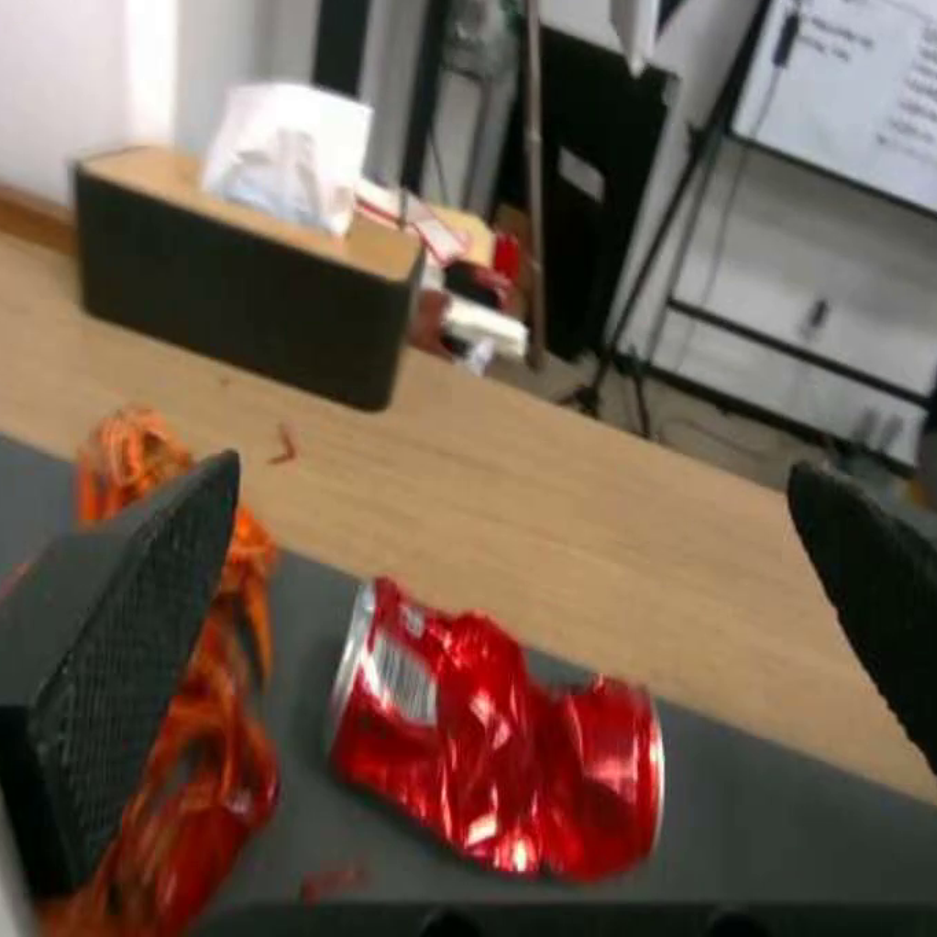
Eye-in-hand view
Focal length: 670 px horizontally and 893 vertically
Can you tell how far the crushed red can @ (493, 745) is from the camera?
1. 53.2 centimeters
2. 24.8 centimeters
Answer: 2. 24.8 centimeters
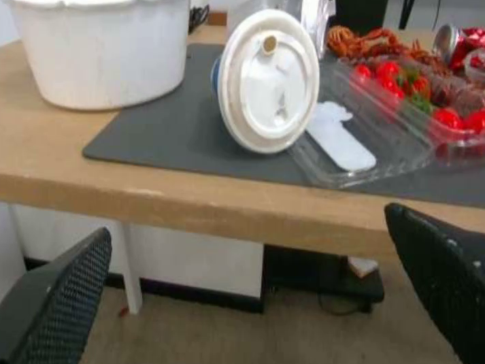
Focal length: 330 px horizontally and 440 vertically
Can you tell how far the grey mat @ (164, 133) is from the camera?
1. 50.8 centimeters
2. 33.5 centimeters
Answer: 2. 33.5 centimeters
